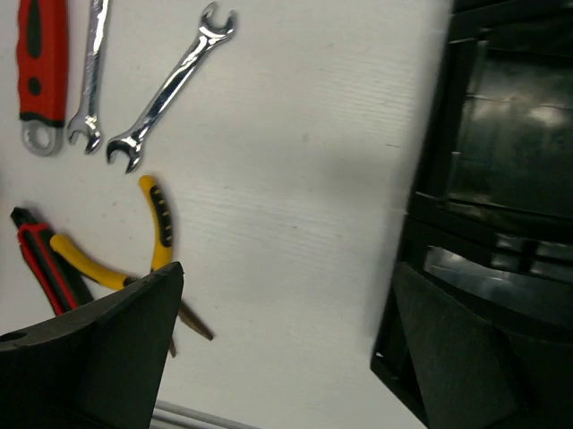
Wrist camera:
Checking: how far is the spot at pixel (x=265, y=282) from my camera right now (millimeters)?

The spot at pixel (x=265, y=282) sits about 286 millimeters away.

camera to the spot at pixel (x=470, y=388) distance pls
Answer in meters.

It's about 0.087 meters away.

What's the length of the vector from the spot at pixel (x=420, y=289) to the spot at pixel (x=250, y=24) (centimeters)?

Close to 21.4 centimeters.

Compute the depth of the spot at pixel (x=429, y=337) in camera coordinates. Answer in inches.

The depth is 4.4 inches.

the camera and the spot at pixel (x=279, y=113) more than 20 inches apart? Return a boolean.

false

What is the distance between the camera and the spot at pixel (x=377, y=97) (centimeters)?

Roughly 24.1 centimeters from the viewpoint.

